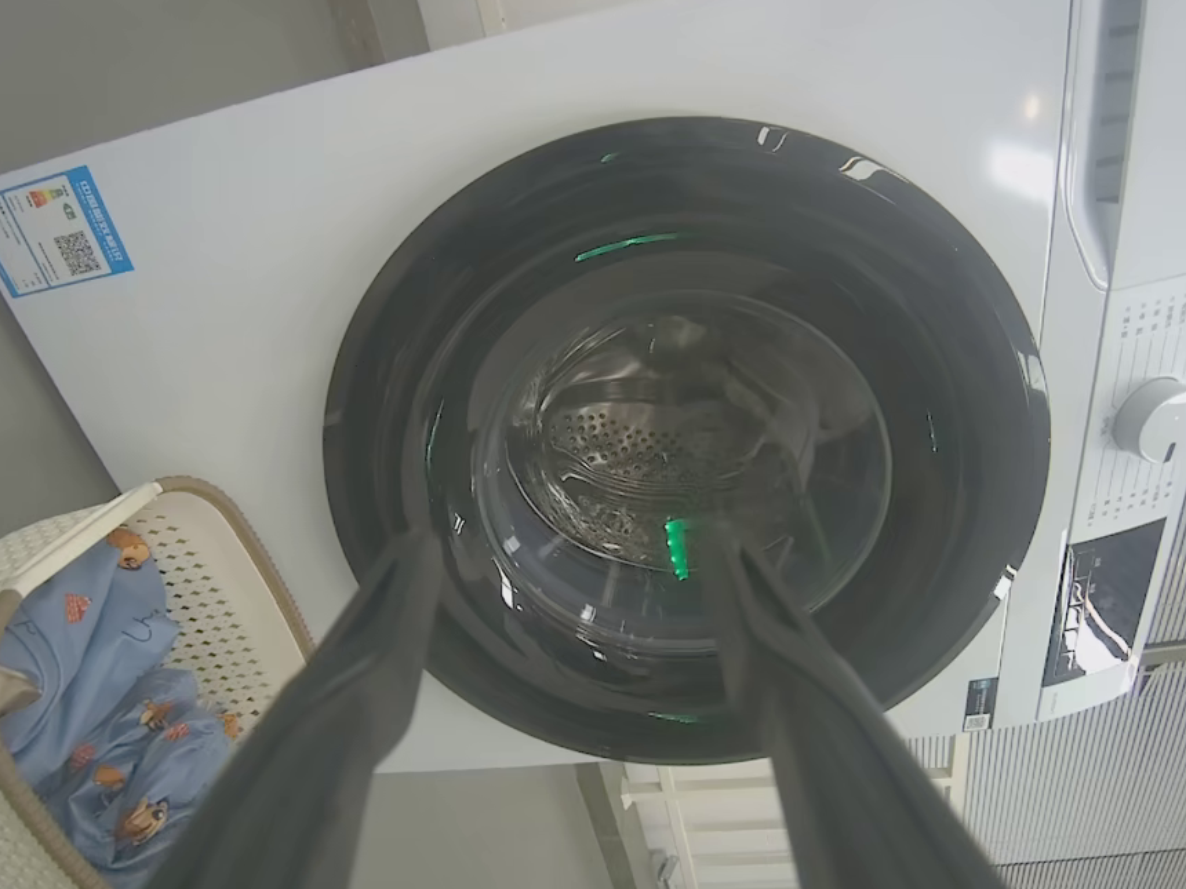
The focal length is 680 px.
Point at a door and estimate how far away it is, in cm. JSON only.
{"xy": [397, 396], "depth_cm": 43.3}
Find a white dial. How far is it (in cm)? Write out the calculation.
Pixel: (1160, 421)
Edges: (1142, 456), (1179, 381)
Size in pixels = √((1179 − 1142)² + (456 − 381)²) = 84 px
Physical size ≈ 5.1 cm
Depth = focal length × physical size ÷ size in pixels = 680 × 5.1 ÷ 84 = 41.3 cm
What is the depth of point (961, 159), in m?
0.361
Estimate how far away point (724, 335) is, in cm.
45.4
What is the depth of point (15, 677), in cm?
35.9
